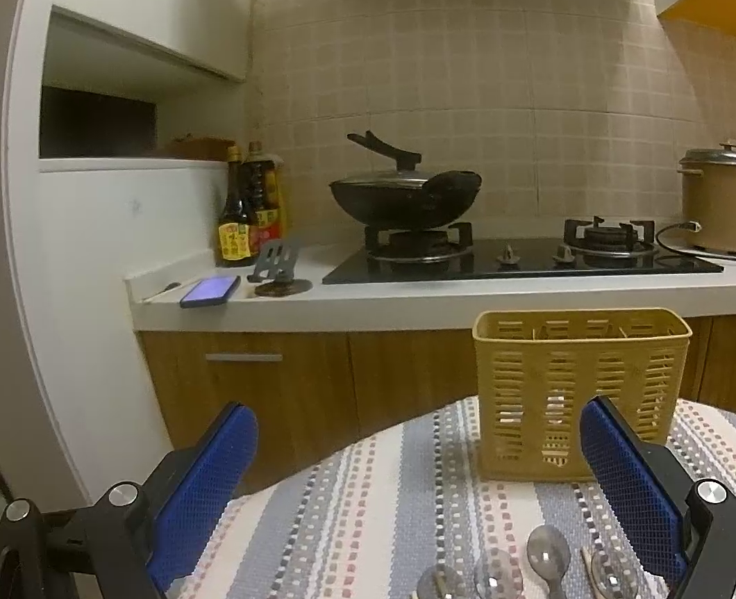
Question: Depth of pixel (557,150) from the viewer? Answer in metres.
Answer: roughly 1.024 m

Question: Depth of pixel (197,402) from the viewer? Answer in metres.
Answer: roughly 0.720 m

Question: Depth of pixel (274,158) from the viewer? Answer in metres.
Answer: roughly 1.086 m

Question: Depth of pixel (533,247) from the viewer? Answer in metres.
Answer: roughly 0.867 m

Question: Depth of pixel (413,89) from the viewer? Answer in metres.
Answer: roughly 1.049 m

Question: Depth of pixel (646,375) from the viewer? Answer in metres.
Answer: roughly 0.288 m

